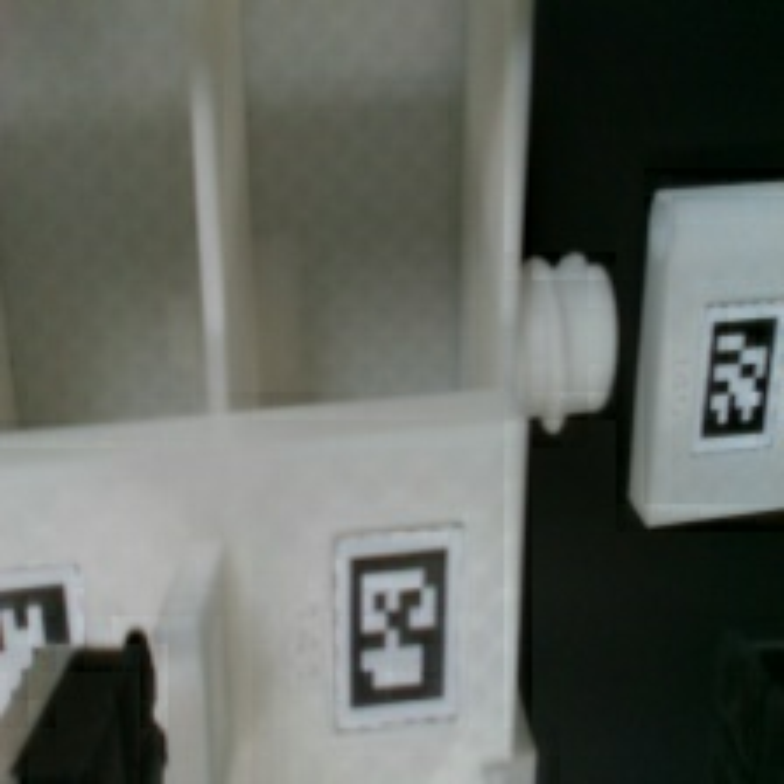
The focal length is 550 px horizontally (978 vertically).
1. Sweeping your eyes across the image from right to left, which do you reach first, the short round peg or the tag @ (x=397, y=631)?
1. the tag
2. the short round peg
2.
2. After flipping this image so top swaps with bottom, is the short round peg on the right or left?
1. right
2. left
1.
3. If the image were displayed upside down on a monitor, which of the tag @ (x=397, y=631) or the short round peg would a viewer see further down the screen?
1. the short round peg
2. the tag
1.
